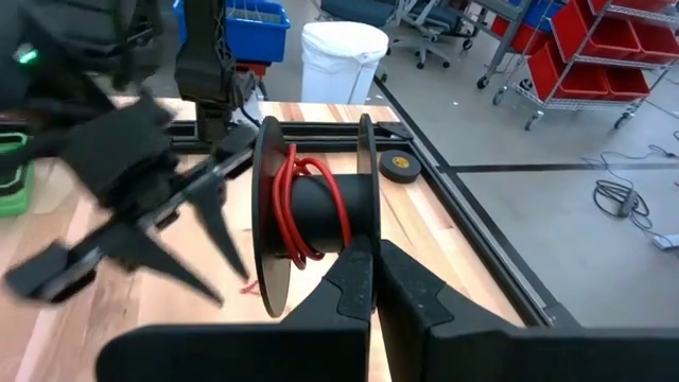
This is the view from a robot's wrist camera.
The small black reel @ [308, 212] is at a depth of one hundred twenty-three millimetres.
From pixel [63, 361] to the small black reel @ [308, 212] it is three hundred forty millimetres.
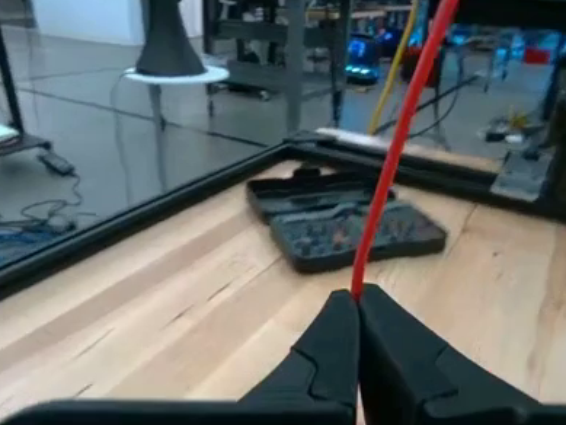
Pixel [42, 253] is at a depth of three hundred ninety-seven millimetres.
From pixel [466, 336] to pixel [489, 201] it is two hundred fifty-eight millimetres.
